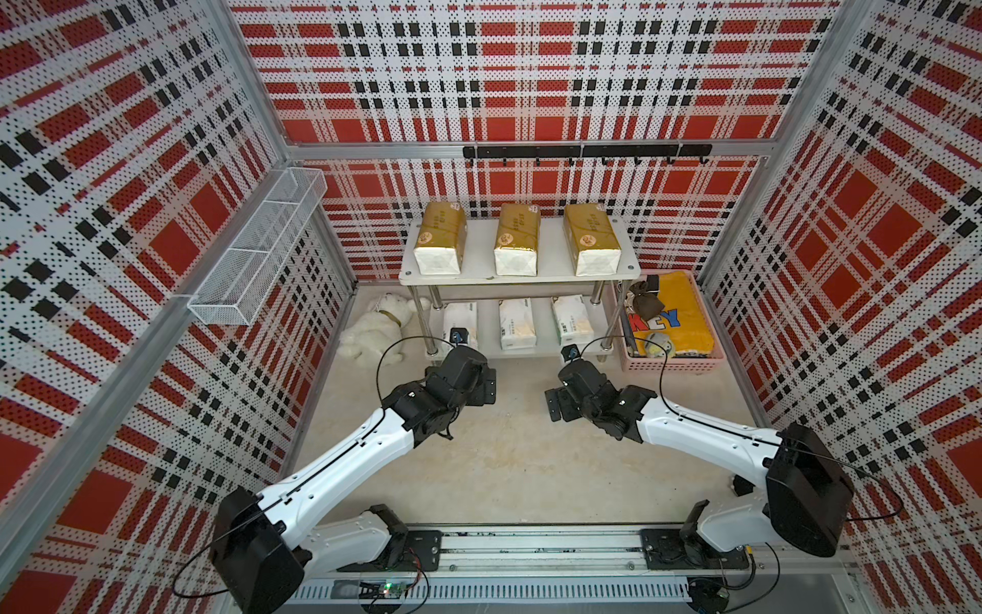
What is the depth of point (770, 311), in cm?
97.4
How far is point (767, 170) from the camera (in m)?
0.94
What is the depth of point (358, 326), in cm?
98.8
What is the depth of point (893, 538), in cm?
66.5
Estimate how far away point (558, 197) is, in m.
1.06
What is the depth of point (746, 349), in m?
1.08
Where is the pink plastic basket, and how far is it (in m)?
(664, 325), 1.023 m
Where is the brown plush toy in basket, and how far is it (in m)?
(647, 305), 1.044 m
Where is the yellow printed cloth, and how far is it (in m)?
(683, 318), 1.034 m
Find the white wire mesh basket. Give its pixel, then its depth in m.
(252, 262), 0.747 m
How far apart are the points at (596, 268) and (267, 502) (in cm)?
62.3
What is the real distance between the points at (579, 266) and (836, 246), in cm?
54.3
